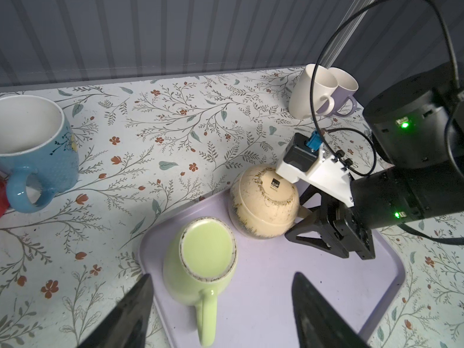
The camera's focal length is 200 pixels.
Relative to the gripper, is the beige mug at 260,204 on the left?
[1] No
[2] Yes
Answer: 1
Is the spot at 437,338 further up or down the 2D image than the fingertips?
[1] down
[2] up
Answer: 1
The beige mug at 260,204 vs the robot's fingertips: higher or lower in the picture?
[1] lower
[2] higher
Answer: 2
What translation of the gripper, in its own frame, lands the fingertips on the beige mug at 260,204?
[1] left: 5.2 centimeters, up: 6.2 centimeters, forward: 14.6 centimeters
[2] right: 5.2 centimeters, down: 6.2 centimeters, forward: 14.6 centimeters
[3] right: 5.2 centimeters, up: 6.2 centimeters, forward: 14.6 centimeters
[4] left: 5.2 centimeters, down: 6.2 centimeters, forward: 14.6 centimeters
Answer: 2
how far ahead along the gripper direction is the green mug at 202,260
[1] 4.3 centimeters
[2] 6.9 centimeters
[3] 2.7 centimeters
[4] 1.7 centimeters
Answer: 2
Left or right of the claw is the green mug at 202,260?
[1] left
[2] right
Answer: 1
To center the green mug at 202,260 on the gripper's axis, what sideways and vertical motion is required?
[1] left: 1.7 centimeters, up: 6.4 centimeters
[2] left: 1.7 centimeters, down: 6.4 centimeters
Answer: 2
